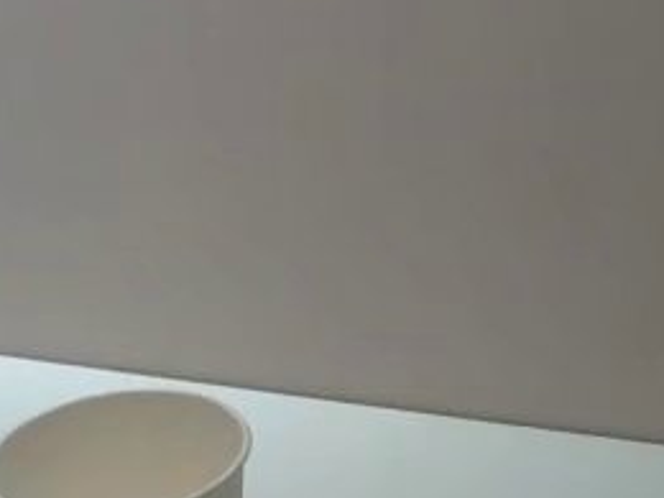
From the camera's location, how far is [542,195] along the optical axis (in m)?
0.52

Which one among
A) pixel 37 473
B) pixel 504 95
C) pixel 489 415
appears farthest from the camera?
pixel 489 415

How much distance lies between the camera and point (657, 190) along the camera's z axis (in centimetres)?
49.5

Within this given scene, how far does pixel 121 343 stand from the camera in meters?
0.65

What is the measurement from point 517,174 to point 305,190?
121 mm

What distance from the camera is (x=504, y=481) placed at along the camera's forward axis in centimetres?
51.1

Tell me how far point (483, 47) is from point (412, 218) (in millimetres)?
103

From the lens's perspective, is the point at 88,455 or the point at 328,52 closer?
the point at 88,455

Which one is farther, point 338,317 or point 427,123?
point 338,317

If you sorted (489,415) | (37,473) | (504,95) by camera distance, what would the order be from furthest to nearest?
(489,415) > (504,95) > (37,473)

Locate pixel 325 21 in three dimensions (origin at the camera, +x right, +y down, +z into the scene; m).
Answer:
(-0.002, -0.118, 0.529)

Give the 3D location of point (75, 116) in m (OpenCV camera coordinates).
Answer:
(-0.147, -0.077, 0.604)

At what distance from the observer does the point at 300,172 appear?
0.57 m

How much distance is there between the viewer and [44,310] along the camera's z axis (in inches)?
26.18

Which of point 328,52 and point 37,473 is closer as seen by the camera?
point 37,473

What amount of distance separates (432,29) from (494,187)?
0.09 metres

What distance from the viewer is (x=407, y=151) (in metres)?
0.54

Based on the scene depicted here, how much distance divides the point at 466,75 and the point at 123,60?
197 mm

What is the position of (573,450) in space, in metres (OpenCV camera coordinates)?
(0.130, 0.108, 0.528)

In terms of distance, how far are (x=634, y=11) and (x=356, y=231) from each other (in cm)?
19.3

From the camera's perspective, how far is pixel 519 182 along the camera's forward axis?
52.1 cm

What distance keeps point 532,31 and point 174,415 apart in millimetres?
253

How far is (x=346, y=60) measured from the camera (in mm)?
533
